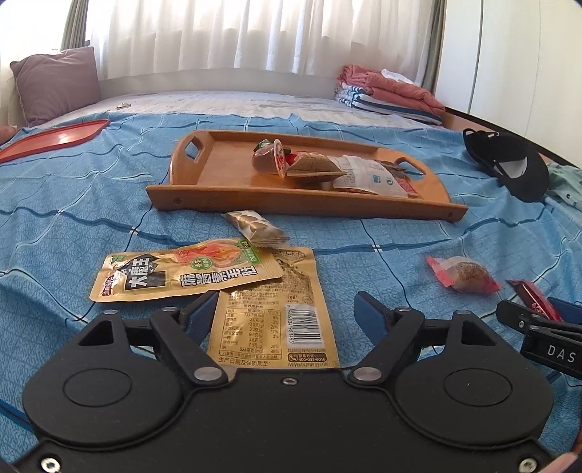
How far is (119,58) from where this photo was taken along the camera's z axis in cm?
118.3

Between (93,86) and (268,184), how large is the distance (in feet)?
5.332

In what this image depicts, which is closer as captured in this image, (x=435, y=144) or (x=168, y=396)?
(x=168, y=396)

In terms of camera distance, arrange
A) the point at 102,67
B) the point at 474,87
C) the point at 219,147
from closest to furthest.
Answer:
the point at 219,147, the point at 474,87, the point at 102,67

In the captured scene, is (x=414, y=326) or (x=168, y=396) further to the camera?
(x=414, y=326)

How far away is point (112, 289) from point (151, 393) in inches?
5.30

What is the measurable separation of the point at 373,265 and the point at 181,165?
22.8cm

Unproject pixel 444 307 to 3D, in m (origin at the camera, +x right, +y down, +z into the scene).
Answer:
(0.117, 0.060, 0.176)

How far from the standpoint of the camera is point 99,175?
0.957 feet

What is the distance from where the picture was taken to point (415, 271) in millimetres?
209

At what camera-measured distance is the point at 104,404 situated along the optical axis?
0.131 ft

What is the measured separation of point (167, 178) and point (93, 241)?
0.459 ft

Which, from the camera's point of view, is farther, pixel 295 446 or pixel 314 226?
pixel 314 226

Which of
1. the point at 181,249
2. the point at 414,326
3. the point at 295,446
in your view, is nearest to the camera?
the point at 295,446

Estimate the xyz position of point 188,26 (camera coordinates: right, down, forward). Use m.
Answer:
(-0.594, -1.191, 1.182)

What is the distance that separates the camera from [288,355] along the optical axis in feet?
0.433

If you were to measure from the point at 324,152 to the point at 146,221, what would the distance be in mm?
330

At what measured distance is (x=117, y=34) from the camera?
3.557 feet

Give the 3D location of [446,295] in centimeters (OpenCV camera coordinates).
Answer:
(12.6, 5.3, 18.8)

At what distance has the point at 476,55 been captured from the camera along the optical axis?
3.138ft

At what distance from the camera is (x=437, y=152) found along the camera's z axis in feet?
2.210

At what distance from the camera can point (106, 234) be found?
0.199 m

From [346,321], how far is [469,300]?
0.114 metres
